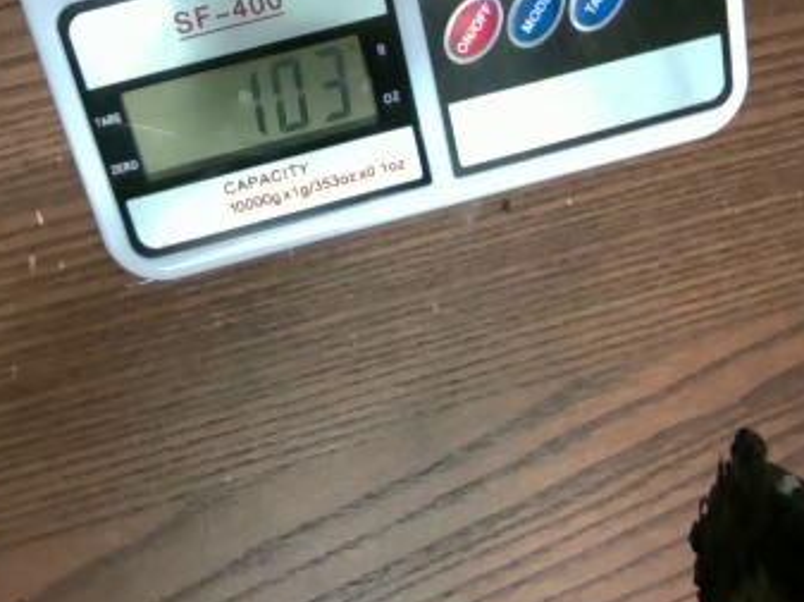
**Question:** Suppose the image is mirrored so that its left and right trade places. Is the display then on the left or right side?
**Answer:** right

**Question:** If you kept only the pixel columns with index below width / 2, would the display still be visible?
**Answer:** yes

